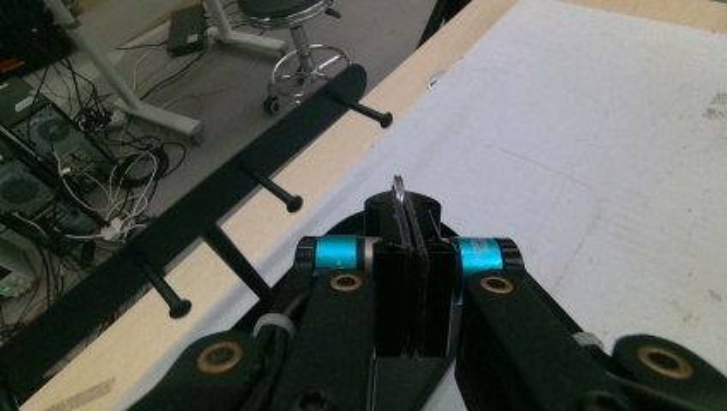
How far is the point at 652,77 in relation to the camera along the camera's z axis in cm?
45.8

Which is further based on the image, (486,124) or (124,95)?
(124,95)

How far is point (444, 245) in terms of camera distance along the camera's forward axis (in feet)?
0.277

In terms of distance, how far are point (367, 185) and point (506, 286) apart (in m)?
0.346

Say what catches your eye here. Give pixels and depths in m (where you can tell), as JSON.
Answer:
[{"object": "bar", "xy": [215, 206], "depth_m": 0.188}, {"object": "thin metal ring", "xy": [396, 185]}]

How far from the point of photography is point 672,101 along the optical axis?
0.429 m

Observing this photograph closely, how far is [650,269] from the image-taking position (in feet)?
1.044

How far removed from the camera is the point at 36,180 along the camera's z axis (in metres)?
1.139

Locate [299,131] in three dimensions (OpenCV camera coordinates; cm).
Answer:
(-3.6, -4.2, 20.7)

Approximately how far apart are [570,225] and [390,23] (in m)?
1.768

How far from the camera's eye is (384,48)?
1722 millimetres

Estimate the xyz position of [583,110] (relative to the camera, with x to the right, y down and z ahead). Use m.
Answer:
(0.262, -0.114, 0.440)

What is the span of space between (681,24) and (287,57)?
1.361m

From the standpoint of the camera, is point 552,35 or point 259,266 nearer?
point 259,266

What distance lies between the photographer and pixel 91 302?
16.2 cm

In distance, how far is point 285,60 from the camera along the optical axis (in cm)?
157.1

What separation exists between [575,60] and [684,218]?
258mm

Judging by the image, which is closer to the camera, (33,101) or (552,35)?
(552,35)
